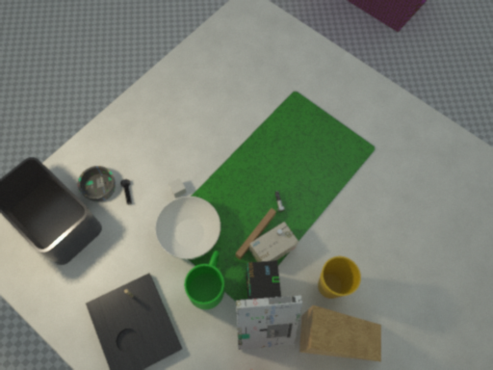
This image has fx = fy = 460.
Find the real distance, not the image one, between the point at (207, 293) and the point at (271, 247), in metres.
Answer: 0.16
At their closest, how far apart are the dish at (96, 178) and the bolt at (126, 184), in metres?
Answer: 0.01
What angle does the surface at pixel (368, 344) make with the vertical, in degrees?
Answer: 49
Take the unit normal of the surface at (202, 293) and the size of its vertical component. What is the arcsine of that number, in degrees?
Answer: 90
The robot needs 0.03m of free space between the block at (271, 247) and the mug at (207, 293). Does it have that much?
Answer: Yes.
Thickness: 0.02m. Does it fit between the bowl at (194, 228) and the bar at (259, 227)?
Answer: Yes.
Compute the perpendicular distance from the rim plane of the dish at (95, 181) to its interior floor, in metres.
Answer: 0.03
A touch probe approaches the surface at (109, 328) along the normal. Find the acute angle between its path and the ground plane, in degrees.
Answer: 90
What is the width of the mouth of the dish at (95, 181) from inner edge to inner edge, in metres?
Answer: 0.07
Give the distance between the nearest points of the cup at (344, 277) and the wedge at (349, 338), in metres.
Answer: 0.03
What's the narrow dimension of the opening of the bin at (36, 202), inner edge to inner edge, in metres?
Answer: 0.11
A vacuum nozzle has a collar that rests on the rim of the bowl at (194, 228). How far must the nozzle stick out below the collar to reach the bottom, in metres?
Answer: 0.04
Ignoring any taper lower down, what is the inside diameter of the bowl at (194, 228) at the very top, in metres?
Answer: 0.13
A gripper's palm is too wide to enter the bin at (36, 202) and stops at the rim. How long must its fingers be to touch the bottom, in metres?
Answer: 0.10
